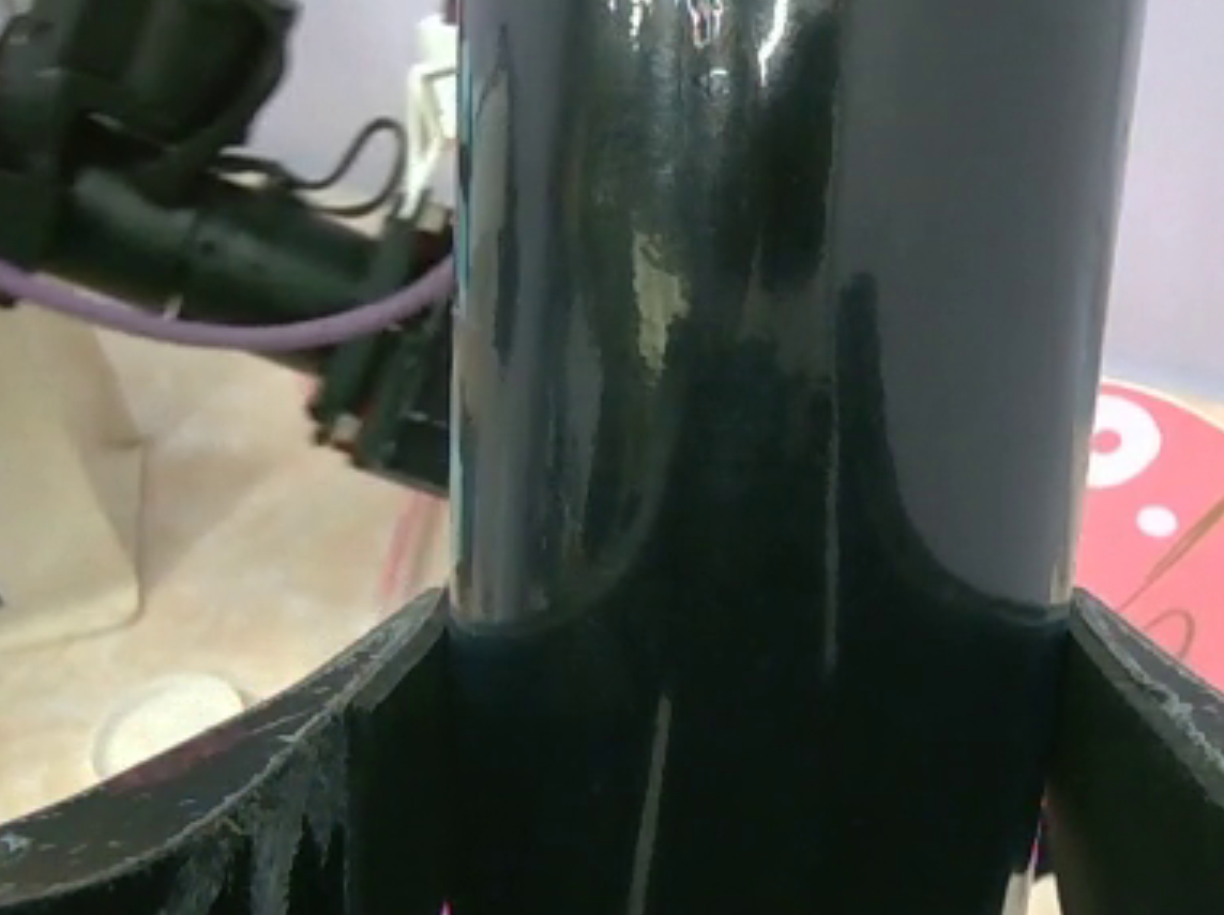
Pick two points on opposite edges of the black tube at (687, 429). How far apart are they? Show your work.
Real span ≈ 5.7 cm
Edges: (456, 424), (1085, 439)
Span in pixels = √((1085 - 456)² + (439 - 424)²) = 629 px
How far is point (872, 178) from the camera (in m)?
0.10
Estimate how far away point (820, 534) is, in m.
0.10
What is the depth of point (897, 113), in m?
0.09
